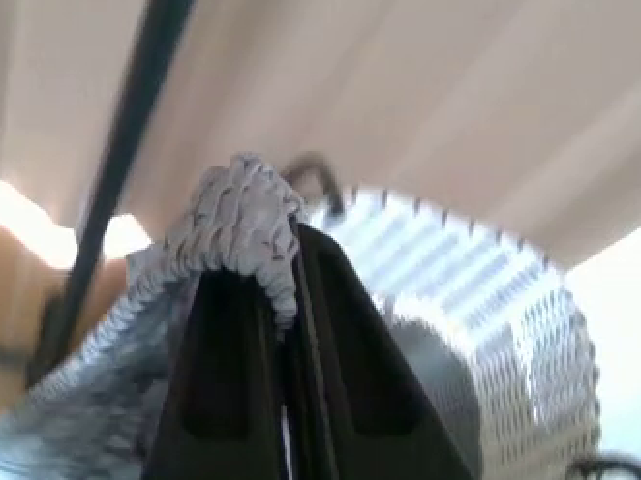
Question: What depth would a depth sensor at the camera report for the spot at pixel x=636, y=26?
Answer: 66.4 cm

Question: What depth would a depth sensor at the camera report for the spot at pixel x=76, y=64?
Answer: 62.7 cm

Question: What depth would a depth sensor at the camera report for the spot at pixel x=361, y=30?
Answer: 63.6 cm

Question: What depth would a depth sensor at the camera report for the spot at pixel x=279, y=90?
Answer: 69.0 cm

